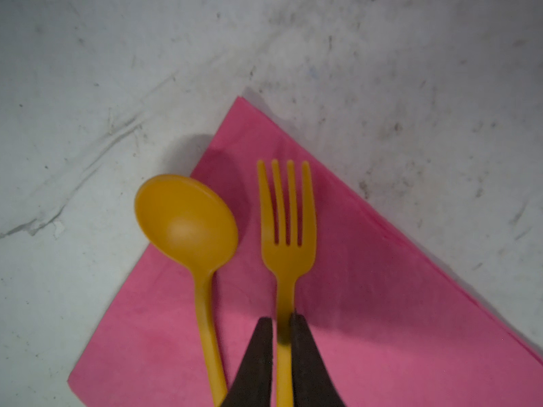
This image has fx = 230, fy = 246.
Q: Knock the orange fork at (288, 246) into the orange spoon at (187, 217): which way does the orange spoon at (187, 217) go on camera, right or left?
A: left
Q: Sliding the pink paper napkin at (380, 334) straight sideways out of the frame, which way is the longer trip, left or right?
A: left
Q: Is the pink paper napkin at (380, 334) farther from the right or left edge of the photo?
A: left
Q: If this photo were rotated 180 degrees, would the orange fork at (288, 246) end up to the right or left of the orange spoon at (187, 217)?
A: left
